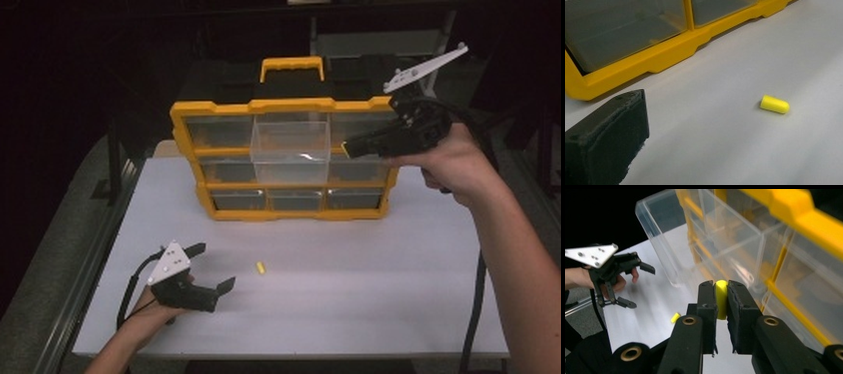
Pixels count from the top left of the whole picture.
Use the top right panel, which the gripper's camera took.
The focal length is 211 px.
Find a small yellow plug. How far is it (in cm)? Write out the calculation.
Position in the image: (774, 104)
Edges: (761, 100), (789, 108)
Size in the image = √((789 − 761)² + (108 − 100)²) = 29 px
Actual size ≈ 2.5 cm
Depth = focal length × actual size / size in the image = 211 × 2.5 / 29 = 18.2 cm
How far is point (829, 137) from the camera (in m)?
0.173
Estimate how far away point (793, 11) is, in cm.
34.6
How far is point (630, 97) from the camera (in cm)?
8.4
